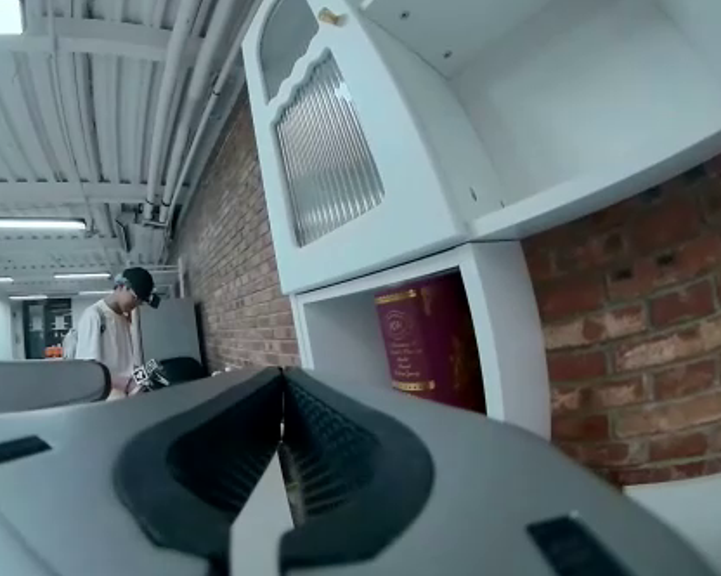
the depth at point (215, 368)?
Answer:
1.83 meters
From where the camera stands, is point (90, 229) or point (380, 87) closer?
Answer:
point (380, 87)
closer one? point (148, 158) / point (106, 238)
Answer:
point (148, 158)
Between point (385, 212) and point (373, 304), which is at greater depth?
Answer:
point (373, 304)
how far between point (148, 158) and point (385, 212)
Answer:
2.75 meters
